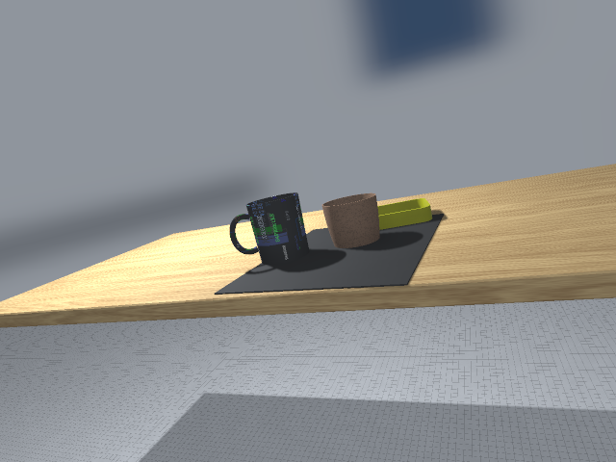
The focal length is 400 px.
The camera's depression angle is 11 deg.
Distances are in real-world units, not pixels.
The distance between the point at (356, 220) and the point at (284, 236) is 11.7 cm.
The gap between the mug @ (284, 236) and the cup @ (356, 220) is 3.5 cm.
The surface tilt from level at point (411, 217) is 90 deg.
